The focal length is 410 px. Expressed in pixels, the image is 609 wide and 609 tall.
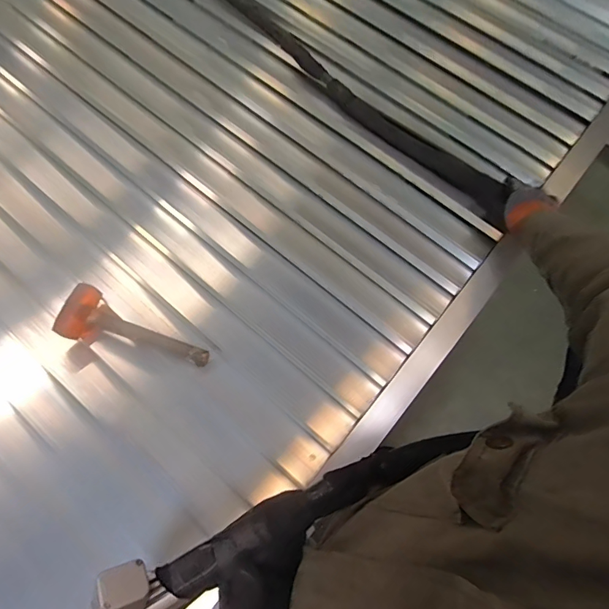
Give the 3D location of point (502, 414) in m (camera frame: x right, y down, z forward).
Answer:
(0.766, 0.426, 1.582)

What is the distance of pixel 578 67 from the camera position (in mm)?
973

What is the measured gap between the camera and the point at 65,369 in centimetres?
75.8

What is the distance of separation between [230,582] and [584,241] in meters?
0.61

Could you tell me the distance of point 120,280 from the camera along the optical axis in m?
0.82

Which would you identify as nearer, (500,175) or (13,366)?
(13,366)

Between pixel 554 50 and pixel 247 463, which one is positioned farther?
pixel 554 50

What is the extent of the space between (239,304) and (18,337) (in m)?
0.42

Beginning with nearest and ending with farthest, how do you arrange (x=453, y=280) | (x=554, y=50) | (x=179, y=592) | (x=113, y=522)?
(x=179, y=592)
(x=113, y=522)
(x=453, y=280)
(x=554, y=50)

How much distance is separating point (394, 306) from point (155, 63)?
82.0 centimetres

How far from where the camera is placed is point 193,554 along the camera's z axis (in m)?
0.40

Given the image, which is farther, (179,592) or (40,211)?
(40,211)

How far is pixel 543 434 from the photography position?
30.4 centimetres

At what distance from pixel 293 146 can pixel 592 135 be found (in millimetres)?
999

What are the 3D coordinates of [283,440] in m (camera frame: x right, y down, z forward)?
(-0.037, 0.245, 0.738)

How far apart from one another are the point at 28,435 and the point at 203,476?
0.32m

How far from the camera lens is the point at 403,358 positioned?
77.0 centimetres

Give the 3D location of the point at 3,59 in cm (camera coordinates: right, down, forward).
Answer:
(-73.1, -59.5, 99.3)

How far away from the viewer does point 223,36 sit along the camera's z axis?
40.50 inches

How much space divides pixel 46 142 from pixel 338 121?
0.66 metres

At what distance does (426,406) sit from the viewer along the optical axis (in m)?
1.61

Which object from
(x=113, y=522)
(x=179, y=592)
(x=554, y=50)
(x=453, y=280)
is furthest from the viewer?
(x=554, y=50)

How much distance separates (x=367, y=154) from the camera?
0.91 m
